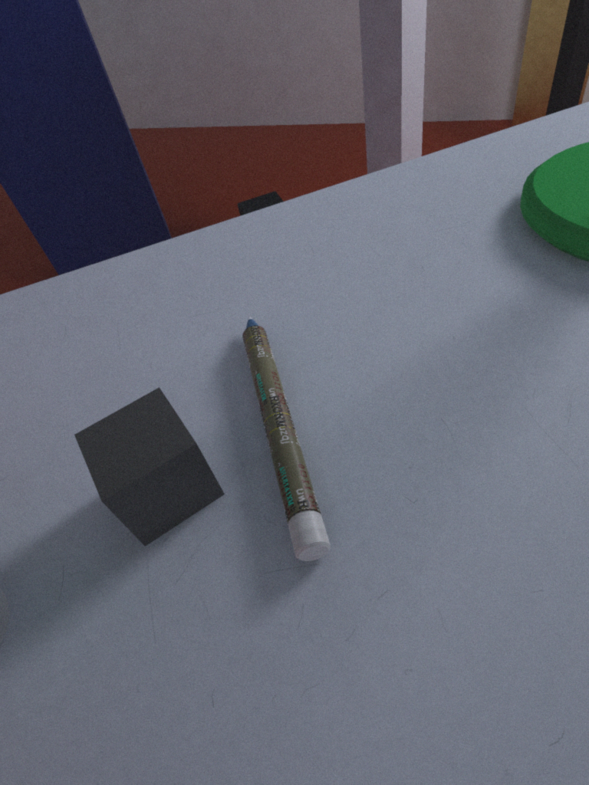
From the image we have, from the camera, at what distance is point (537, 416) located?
19.4 cm

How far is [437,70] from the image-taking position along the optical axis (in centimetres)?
255.0

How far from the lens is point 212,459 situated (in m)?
0.207

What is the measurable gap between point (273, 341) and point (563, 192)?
0.623 ft

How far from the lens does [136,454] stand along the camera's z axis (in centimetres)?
16.8

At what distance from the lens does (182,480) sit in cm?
17.4

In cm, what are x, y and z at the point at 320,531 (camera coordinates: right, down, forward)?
(0.9, 4.9, 16.4)

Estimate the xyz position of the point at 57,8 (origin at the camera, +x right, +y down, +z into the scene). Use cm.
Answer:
(-79.5, -128.6, 156.2)

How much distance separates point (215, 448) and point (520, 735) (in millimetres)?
146

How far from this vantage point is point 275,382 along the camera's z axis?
216 mm

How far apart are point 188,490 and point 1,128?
6.974 feet

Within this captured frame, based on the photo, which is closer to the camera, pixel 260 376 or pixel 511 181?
pixel 260 376

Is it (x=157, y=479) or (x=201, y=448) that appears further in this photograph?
(x=201, y=448)

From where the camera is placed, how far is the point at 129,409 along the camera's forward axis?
0.184 metres

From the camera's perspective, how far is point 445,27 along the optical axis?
2402 millimetres

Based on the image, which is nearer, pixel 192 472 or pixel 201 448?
pixel 192 472

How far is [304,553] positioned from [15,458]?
15.6cm

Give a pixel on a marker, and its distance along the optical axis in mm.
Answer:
(285, 449), 188 mm
